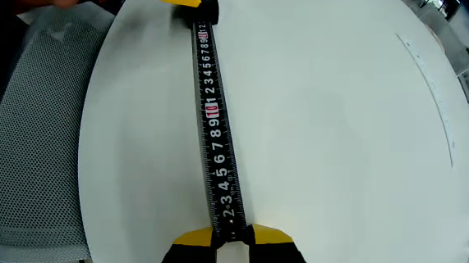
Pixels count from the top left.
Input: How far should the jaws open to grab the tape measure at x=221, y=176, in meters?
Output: 0.023 meters
